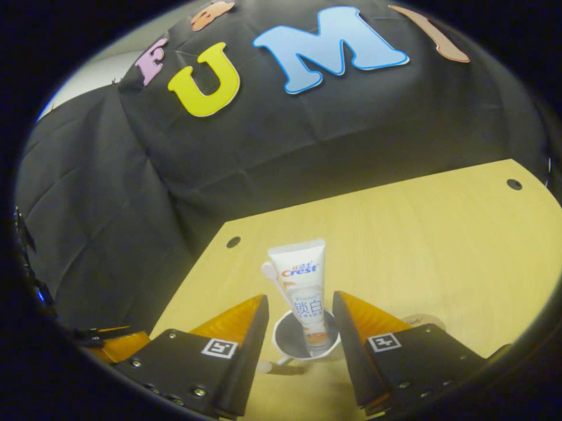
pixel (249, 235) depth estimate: 61.6cm
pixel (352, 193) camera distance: 54.2cm
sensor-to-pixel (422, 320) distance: 15.4cm
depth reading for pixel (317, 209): 55.4cm
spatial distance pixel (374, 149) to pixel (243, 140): 41.3cm
